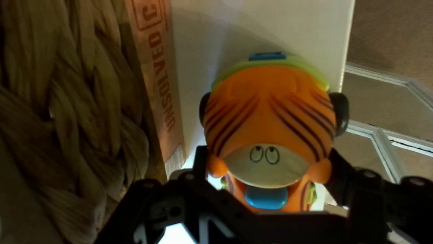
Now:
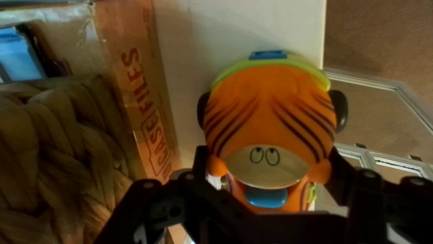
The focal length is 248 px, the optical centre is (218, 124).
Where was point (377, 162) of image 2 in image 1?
[391, 142]
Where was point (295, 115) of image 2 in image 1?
moved
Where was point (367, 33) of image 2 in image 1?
[380, 26]
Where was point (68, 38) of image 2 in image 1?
out of view
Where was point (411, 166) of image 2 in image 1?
[428, 149]
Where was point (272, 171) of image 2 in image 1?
moved
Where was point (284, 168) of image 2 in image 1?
moved
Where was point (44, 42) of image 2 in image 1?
out of view
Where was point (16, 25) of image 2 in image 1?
out of view
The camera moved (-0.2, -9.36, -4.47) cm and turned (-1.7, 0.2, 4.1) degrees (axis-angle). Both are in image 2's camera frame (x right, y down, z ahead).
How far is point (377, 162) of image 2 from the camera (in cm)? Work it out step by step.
Match in image 1: (391, 142)
Lens distortion: small
Without the rotation = (391, 142) rotated by (1.7, -0.2, -4.1) degrees = (390, 122)
Shift in y = 122 - 162 = -40 px
Pixels from centre = 122 - 124 = -2 px
Depth = (focal length · move down - pixels from centre · move ahead) / shift = (248 · (-9.36) - (-2) · (-4.47)) / (-40) = (-2321.28 - 8.94) / (-40) = -2330.22 / (-40) = 58.3 cm
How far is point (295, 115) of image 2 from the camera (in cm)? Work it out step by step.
Match in image 1: it moved, so can't triangulate
Depth by eye ≈ 13.0 cm
